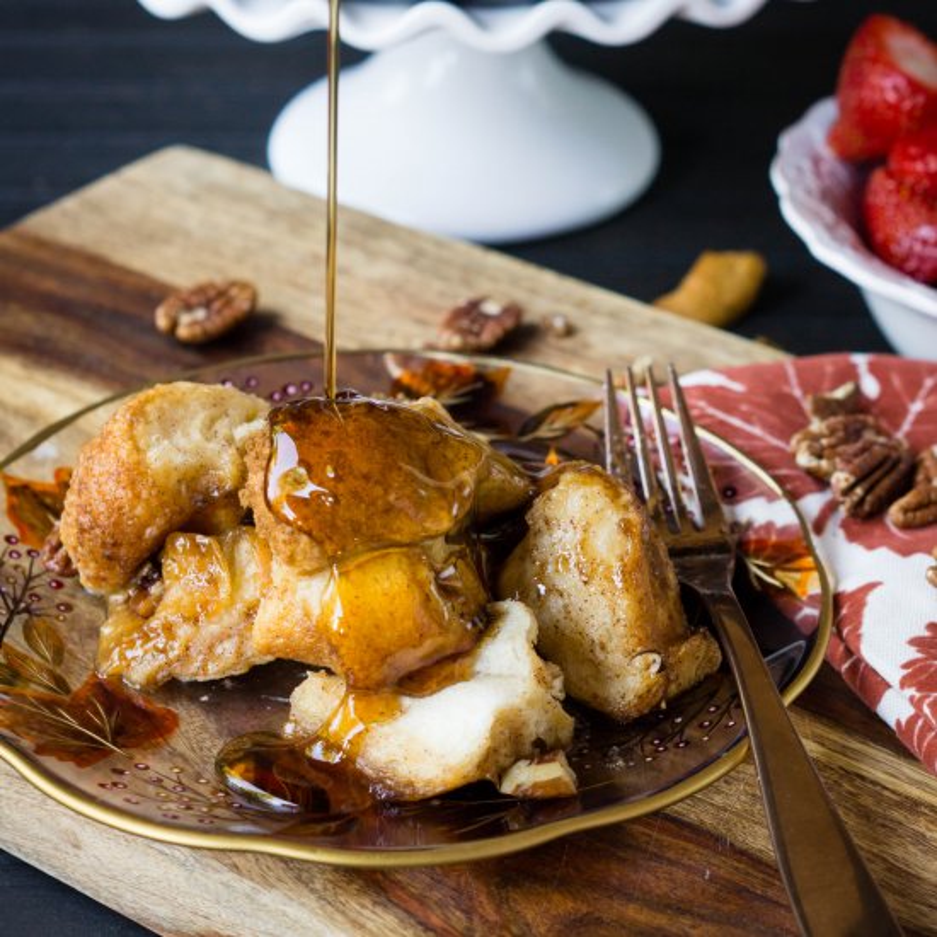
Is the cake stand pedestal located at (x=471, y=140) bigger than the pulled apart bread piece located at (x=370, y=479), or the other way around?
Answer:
That's the cake stand pedestal.
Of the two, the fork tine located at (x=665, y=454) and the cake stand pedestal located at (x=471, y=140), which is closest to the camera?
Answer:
It's the fork tine.
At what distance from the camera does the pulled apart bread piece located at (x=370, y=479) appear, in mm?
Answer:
The camera is 461 millimeters from the pulled apart bread piece located at (x=370, y=479).
